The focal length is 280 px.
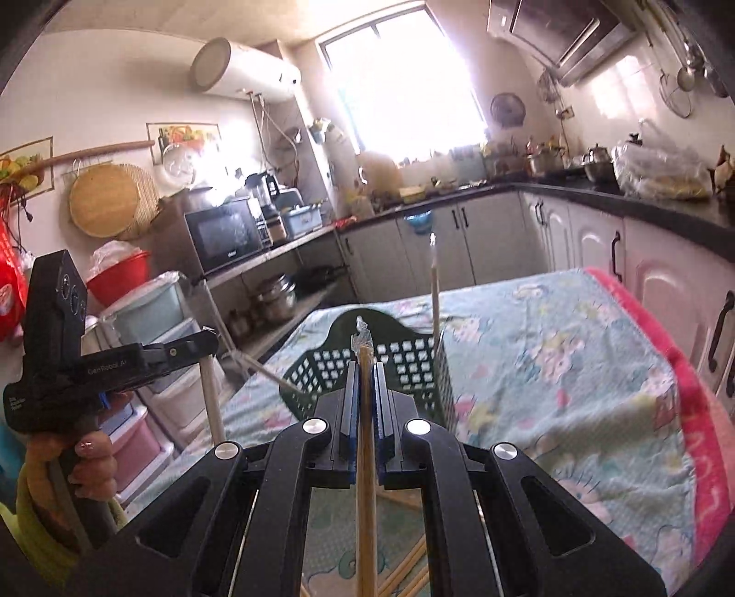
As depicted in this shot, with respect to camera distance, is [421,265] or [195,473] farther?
[421,265]

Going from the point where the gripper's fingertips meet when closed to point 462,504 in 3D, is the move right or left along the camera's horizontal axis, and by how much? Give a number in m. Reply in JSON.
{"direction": "right", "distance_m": 0.021}

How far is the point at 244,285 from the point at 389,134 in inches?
68.22

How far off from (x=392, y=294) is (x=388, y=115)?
5.127 ft

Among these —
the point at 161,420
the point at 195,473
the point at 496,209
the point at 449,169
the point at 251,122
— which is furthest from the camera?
the point at 449,169

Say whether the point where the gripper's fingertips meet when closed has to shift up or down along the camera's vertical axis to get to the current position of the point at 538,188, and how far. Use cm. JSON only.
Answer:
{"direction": "up", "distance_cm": 52.0}

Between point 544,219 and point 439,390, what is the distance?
1267 mm

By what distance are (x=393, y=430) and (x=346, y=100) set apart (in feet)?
9.137

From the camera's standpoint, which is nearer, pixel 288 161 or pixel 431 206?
pixel 431 206

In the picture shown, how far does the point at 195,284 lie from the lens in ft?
3.074

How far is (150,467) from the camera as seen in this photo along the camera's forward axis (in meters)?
0.596

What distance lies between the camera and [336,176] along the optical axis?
2298 millimetres

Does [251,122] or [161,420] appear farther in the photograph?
[251,122]

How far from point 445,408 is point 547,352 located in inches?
8.48

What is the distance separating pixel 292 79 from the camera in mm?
1630

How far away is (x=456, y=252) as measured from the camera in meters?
1.741

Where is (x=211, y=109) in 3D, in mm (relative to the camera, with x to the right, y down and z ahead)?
(-1046, -1314, 1371)

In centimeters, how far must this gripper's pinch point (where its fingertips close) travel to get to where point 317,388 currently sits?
23.4

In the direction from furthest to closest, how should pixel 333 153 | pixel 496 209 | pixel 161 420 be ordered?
pixel 333 153, pixel 496 209, pixel 161 420

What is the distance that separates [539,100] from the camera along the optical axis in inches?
57.66

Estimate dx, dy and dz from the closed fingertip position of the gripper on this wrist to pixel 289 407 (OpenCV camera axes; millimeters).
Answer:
(-87, 83, 169)

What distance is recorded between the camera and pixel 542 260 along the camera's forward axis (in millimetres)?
1334

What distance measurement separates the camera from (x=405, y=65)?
181.1cm

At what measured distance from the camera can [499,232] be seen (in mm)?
1592

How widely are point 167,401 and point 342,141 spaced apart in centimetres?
229.2

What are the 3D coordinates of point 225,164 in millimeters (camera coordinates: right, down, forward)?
(-903, -888, 1504)

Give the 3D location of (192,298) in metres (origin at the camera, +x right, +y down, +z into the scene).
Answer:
(-0.671, -0.013, 0.949)
